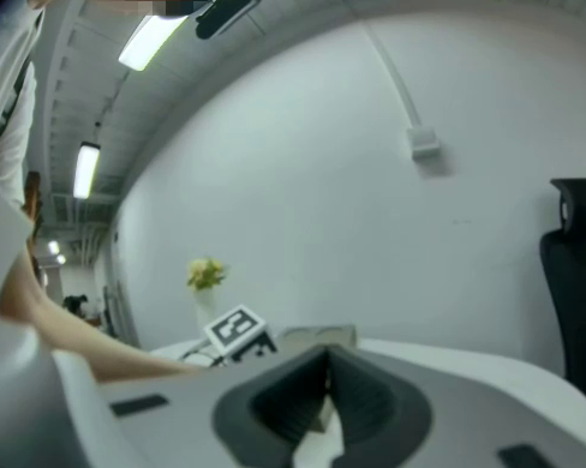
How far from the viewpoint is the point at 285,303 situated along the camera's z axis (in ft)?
2.199

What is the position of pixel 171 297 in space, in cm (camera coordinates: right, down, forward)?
(-92.2, 43.4, 120.6)

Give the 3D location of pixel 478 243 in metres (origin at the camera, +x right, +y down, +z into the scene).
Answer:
(0.522, 0.007, 0.353)

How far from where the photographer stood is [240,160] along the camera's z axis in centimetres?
86.2

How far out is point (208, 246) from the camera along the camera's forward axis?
946 mm

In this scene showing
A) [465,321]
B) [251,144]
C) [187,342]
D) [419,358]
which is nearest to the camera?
[419,358]

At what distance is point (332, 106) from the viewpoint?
2.089 ft

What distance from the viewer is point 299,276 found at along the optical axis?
0.645 m

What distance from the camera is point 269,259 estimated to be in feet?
2.370

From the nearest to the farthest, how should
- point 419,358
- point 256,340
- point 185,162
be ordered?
1. point 256,340
2. point 419,358
3. point 185,162

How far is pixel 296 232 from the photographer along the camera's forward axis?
0.667m

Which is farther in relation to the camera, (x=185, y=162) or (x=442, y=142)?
(x=185, y=162)

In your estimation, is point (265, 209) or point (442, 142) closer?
point (442, 142)

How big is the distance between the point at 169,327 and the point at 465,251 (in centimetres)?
187.6

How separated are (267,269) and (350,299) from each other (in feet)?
1.152

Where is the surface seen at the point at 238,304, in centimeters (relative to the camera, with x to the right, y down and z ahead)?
(-26.4, 32.1, 80.6)

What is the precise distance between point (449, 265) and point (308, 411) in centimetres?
54.8

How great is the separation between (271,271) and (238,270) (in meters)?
0.195

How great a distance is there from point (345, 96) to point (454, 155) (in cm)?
45.8

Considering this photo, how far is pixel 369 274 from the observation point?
1.694ft

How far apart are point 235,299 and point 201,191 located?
64.0 cm

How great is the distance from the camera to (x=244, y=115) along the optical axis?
0.895 m
